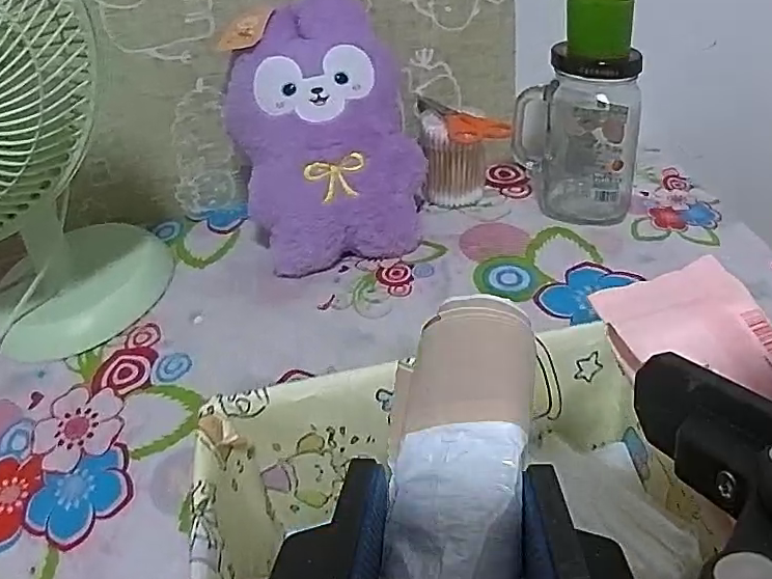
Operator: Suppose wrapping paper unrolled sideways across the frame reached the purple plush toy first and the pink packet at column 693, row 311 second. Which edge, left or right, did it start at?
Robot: left
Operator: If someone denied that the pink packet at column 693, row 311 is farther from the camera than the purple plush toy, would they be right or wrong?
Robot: right
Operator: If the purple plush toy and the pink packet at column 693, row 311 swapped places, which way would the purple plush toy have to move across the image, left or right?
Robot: right
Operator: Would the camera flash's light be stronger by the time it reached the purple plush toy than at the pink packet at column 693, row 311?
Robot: no
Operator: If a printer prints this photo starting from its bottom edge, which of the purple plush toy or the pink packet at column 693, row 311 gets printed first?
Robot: the pink packet
